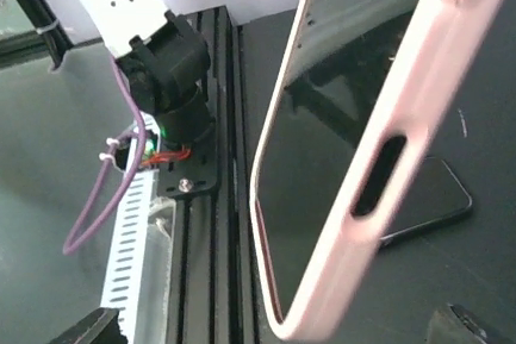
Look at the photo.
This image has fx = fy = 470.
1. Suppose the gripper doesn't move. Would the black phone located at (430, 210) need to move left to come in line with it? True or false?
True
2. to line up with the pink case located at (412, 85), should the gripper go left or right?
Right
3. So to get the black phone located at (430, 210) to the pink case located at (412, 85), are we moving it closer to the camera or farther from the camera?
Closer
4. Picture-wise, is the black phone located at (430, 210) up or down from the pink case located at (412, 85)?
Down
